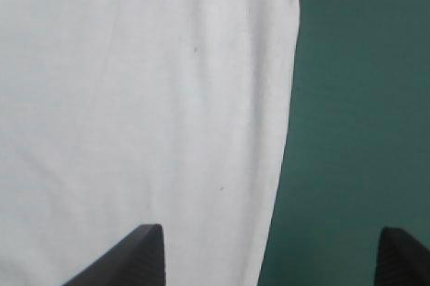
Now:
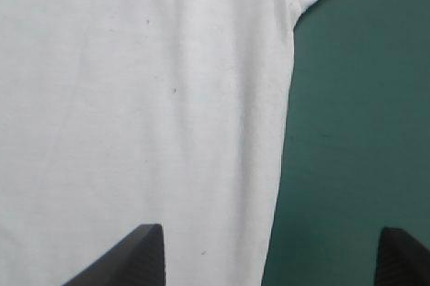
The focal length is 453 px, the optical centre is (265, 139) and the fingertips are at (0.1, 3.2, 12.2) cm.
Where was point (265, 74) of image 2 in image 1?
[274, 32]
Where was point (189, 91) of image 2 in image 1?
[208, 50]
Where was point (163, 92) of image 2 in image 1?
[186, 52]
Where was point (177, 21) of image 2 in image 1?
out of view
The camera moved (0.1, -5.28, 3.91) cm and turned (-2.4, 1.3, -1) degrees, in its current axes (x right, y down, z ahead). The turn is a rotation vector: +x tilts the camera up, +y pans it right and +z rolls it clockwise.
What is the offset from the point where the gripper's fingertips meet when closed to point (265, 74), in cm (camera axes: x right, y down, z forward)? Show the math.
Same point in image 1: (274, 32)
Lens distortion: small
With the camera's turn undone = (274, 32) rotated by (2.4, -1.3, 1) degrees = (266, 12)
Parallax in y = 12 - 74 = -62 px
Pixels from centre = 12 - 139 = -127 px
Depth = (focal length × move down - pixels from centre × move ahead) / parallax = (453 × (-5.28) - (-127) × 3.91) / (-62) = (-2391.84 - (-496.57)) / (-62) = -1895.27 / (-62) = 30.6 cm
Right of the camera = (x - centre x) × depth / focal length = (265 - 265) × 30.6 / 453 = 0.0 cm
Down from the camera = (y - centre y) × depth / focal length = (74 - 139) × 30.6 / 453 = -4.4 cm
Offset = (right, down, depth) - fingertips = (0.0, -4.4, 30.6) - (0.1, 3.2, 12.2) = (-0.1, -7.6, 18.4) cm
Would closing now pinch that exact spot? no
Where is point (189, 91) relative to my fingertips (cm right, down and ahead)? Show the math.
Same point in image 1: (208, 50)
Lens distortion: small
With the camera's turn undone = (208, 50) rotated by (2.4, -1.3, 1) degrees = (199, 29)
Parallax in y = 29 - 91 = -62 px
Pixels from centre = 29 - 139 = -110 px
Depth = (focal length × move down - pixels from centre × move ahead) / parallax = (453 × (-5.28) - (-110) × 3.91) / (-62) = (-2391.84 - (-430.1)) / (-62) = -1961.74 / (-62) = 31.6 cm
Right of the camera = (x - centre x) × depth / focal length = (189 - 265) × 31.6 / 453 = -5.3 cm
Down from the camera = (y - centre y) × depth / focal length = (91 - 139) × 31.6 / 453 = -3.3 cm
Offset = (right, down, depth) - fingertips = (-5.3, -3.3, 31.6) - (0.1, 3.2, 12.2) = (-5.4, -6.5, 19.4) cm
Would closing now pinch that exact spot? no
